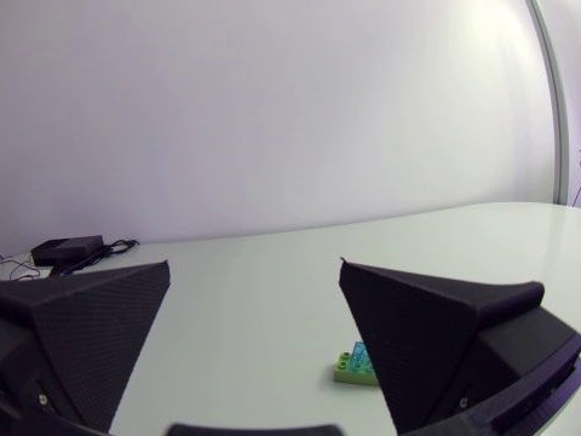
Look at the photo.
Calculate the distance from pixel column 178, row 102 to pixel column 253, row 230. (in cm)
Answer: approx 42.7cm
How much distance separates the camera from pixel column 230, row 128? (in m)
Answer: Approximately 0.708m.
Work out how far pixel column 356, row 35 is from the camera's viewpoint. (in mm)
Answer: Somewhere near 670mm.
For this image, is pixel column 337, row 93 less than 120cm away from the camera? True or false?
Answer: True
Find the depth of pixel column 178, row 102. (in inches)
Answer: Depth: 26.2in.
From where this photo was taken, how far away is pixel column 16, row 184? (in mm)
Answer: It's 629mm away.
